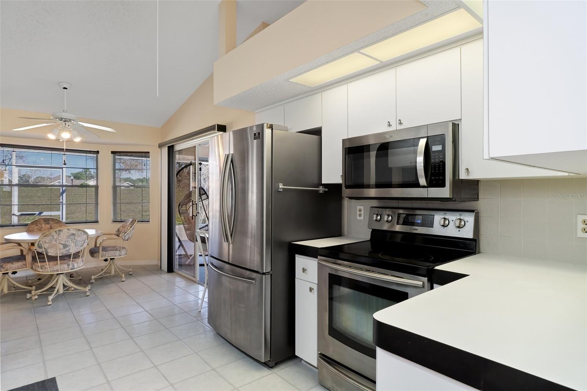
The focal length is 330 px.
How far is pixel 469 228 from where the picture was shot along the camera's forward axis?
204cm

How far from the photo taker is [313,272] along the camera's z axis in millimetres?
2398

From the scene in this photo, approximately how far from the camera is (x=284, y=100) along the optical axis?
3.11 meters

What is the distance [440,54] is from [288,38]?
1.06 metres

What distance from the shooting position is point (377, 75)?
2307mm

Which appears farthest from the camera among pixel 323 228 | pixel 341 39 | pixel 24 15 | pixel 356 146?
pixel 24 15

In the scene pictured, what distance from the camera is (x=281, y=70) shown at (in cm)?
242

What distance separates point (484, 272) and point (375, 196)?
861 millimetres

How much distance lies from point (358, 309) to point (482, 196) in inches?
41.6

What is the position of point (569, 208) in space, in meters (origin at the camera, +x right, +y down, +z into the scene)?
(1.46, 0.07, 1.73)

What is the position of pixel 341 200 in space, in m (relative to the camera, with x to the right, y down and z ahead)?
(0.44, 0.05, 3.00)

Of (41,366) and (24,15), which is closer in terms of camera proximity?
(41,366)

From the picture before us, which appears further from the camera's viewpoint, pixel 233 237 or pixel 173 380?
pixel 233 237

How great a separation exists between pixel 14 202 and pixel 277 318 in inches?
200

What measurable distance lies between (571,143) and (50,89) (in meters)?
5.56

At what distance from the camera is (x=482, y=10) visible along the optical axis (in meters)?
1.53

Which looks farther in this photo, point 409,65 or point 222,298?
point 222,298

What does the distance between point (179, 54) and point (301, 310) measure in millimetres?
3514

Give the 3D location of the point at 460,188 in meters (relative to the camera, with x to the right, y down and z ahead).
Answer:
(0.98, -0.04, 1.93)

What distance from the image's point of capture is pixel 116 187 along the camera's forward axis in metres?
5.96

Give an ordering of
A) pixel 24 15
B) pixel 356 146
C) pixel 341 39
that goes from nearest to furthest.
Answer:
pixel 341 39, pixel 356 146, pixel 24 15

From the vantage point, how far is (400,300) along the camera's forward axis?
1.78m

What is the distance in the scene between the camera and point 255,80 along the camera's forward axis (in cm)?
268
